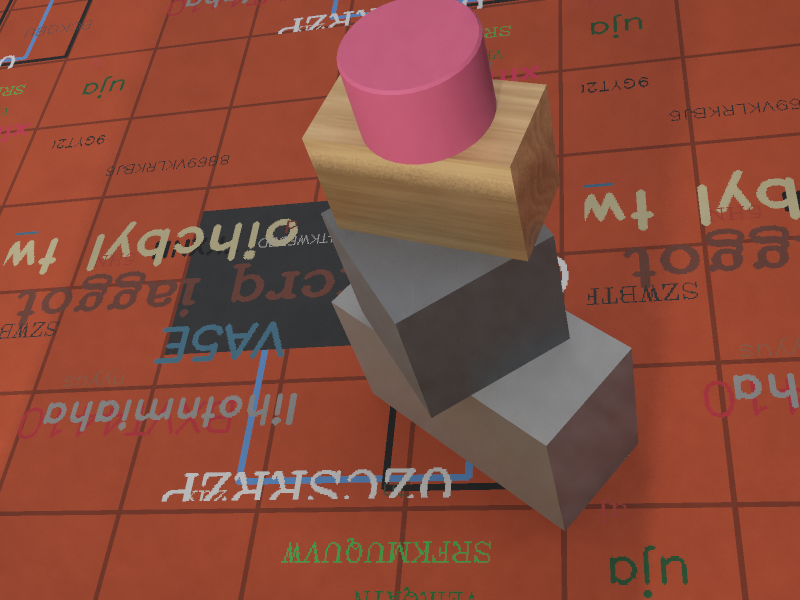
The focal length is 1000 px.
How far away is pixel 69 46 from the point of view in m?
0.522

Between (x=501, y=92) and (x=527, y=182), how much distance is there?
22mm

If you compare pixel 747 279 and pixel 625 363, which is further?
pixel 747 279

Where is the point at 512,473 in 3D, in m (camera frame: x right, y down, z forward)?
(0.034, 0.052, 0.301)

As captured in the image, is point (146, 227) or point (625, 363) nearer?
point (625, 363)

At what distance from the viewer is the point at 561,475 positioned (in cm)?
28.1

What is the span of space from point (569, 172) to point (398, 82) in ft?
0.639

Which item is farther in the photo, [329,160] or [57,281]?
[57,281]

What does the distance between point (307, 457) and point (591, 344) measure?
11.2 cm

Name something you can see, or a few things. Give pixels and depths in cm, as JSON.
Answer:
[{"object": "cylinder", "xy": [418, 79], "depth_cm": 20.8}]

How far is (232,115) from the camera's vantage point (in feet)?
1.505

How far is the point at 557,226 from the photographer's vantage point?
1.237 ft

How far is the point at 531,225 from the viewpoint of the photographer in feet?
0.789

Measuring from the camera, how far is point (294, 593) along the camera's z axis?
1.023ft

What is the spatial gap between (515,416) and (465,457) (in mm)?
59

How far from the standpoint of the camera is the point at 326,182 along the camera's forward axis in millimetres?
249

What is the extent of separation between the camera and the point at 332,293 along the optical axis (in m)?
0.382

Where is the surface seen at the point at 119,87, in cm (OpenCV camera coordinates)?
(-13.7, -10.4, 49.1)
